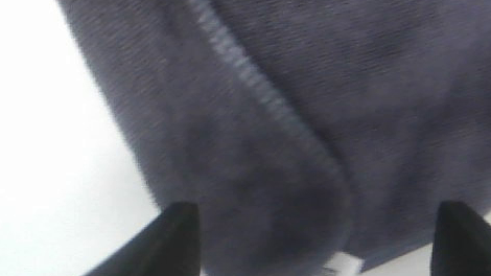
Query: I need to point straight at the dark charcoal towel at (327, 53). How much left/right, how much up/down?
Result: right 0.2 inches and up 1.2 inches
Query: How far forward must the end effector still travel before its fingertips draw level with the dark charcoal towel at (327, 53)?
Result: 2.0 inches
